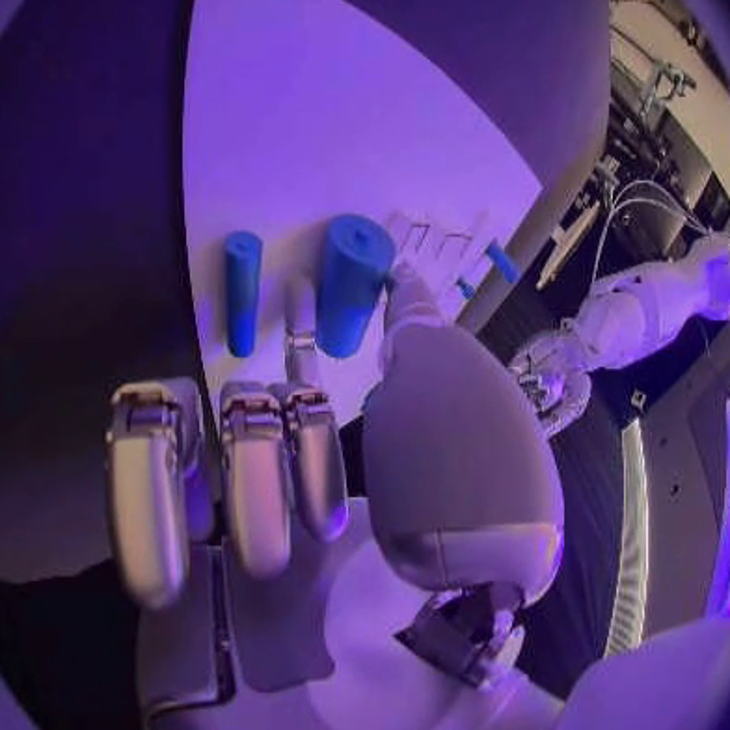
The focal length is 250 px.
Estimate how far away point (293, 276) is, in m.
0.12
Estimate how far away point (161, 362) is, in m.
0.10
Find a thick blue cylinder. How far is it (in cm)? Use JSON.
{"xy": [352, 283], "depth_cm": 11.5}
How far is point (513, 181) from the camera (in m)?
0.20
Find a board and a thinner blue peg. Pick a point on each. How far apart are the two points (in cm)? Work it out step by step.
Board: at (337, 118), depth ~ 8.1 cm
Thinner blue peg: at (243, 293), depth ~ 8.8 cm
Offset across the image ~ 6.6 cm
Depth offset = 8.8 - 8.1 = 0.7 cm
Distance = sqrt(offset across the image**2 + depth offset**2) = sqrt(6.6**2 + 0.7**2) = 6.6 cm
